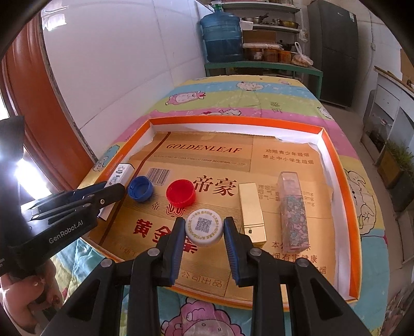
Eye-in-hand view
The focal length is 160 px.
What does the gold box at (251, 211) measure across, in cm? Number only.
1.8
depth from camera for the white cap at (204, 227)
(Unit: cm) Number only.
11.3
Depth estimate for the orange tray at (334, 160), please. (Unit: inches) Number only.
5.8
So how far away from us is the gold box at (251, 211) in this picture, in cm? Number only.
13.1
